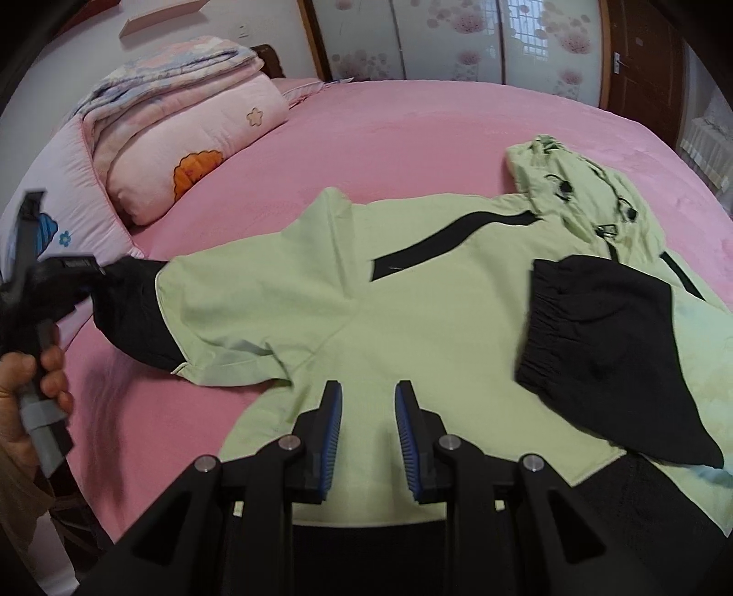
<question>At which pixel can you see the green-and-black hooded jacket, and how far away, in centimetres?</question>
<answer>x=389, y=284, 23.0 cm</answer>
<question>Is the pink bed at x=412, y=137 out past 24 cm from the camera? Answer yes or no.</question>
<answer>yes</answer>
